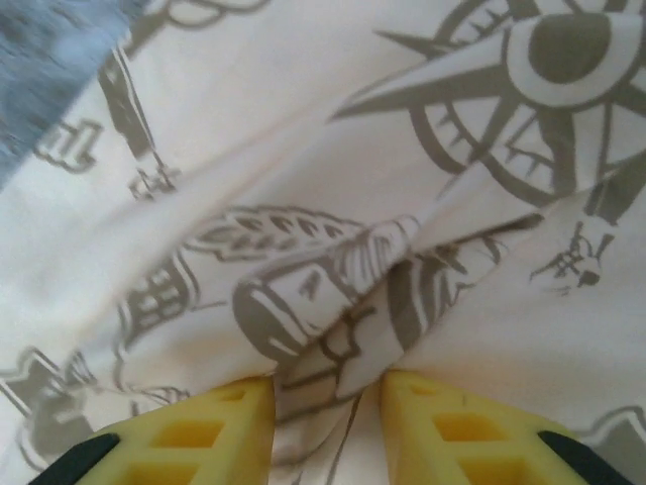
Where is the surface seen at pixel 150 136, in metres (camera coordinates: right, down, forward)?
(-0.048, -0.030, 0.109)

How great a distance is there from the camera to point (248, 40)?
0.102 metres

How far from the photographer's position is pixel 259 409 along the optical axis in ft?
0.250

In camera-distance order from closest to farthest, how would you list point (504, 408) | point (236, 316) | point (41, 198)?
point (504, 408), point (236, 316), point (41, 198)

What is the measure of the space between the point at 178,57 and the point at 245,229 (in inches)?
2.10

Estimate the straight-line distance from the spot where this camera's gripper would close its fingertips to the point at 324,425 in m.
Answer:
0.009

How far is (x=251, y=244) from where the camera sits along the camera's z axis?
0.318 ft

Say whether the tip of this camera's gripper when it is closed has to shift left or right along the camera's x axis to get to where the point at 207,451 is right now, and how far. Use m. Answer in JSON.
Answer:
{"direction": "left", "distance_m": 0.019}

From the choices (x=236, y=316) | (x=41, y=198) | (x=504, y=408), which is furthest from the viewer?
(x=41, y=198)

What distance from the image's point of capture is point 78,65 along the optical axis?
12.1 cm

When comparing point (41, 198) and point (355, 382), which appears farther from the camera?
point (41, 198)

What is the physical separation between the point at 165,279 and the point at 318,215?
0.141 feet

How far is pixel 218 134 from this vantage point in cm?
10.4

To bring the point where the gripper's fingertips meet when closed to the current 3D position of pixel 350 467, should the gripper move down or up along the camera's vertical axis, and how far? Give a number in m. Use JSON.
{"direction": "down", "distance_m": 0.020}

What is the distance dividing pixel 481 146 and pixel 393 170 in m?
0.020

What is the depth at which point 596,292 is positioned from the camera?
8.9cm

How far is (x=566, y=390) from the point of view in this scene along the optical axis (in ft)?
0.290

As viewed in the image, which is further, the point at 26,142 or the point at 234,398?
the point at 26,142

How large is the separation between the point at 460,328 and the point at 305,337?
3.6 cm

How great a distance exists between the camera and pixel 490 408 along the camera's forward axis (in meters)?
0.071

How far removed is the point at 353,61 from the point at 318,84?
0.010 m

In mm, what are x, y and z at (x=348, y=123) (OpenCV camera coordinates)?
(6, -28, 92)

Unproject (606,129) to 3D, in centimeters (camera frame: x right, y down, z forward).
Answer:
(6.2, -2.5, 8.6)

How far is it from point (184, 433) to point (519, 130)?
93mm

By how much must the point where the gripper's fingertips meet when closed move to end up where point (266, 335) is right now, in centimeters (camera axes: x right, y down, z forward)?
(-1.4, -1.4, -0.3)

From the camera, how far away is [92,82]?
0.116 metres
